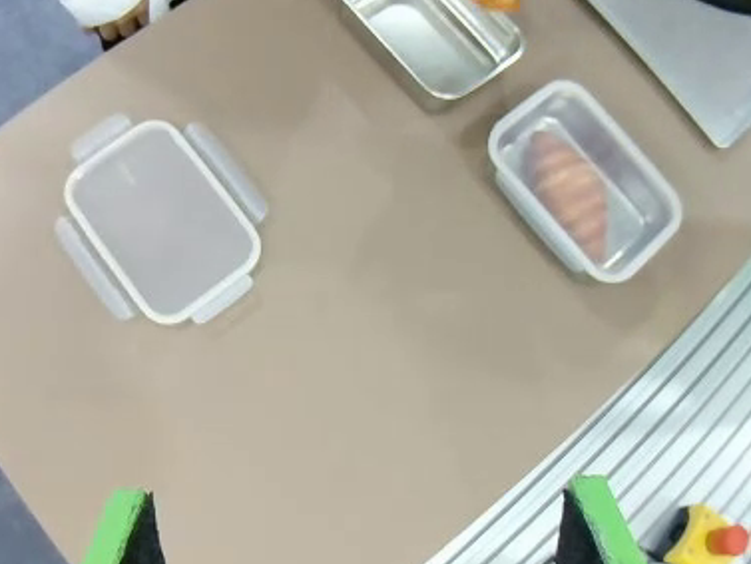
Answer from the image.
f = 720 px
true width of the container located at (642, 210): 19.4 cm.
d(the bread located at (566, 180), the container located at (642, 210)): 8.7 cm.
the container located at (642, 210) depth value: 70.2 cm.
